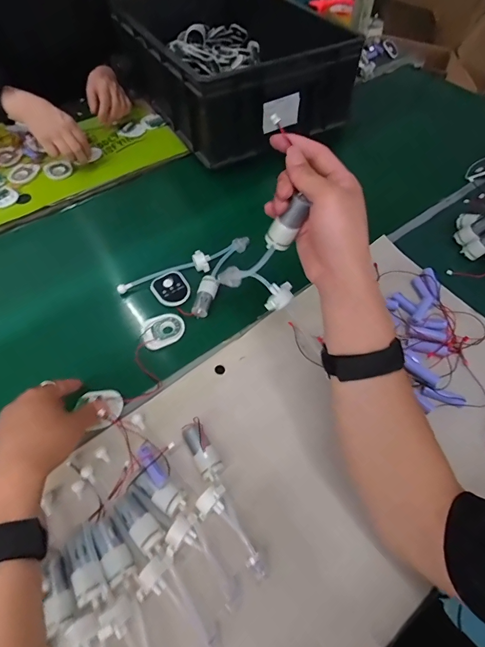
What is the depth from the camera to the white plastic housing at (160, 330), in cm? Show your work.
Opposite edges: (141, 341), (185, 323)
True size across the line of sight ≈ 6.6 cm
Apparent size = √((185 − 141)² + (341 − 323)²) = 48 px
Focal length ≈ 380 px
Depth = focal length × true size ÷ apparent size = 380 × 6.6 ÷ 48 = 52.2 cm
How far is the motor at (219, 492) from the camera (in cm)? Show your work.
Opposite edges: (193, 419), (259, 576)
True size across the line of sight ≈ 17.5 cm
Apparent size = √((259 − 193)² + (576 − 419)²) = 170 px
Depth = focal length × true size ÷ apparent size = 380 × 17.5 ÷ 170 = 39.1 cm
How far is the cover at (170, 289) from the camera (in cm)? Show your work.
Opposite edges: (160, 275), (182, 305)
True size across the line of sight ≈ 5.5 cm
Apparent size = √((182 − 160)² + (305 − 275)²) = 37 px
Depth = focal length × true size ÷ apparent size = 380 × 5.5 ÷ 37 = 56.5 cm
